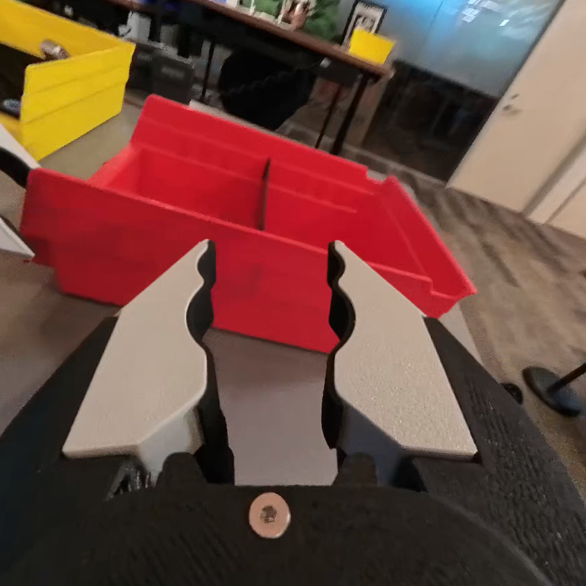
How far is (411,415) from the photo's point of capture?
7.1cm

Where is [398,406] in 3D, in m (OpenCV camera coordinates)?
(0.021, 0.022, 0.073)

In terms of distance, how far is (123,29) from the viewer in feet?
5.782

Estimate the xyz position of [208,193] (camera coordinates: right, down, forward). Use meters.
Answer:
(-0.097, -0.115, 0.384)

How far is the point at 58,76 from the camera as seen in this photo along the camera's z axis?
0.328m

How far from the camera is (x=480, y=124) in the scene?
3.640 meters

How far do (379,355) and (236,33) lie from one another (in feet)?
6.394

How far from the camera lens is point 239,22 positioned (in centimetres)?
155.6

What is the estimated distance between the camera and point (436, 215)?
10.049ft

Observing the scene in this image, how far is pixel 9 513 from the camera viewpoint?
53 millimetres

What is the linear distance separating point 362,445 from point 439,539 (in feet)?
0.074

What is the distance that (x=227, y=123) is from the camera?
34.6 cm

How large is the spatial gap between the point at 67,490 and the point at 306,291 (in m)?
0.192

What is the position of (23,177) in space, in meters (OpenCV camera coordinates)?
(-0.154, -0.067, 0.186)

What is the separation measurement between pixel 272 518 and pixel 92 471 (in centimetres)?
3.2

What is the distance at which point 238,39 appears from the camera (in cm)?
156.3
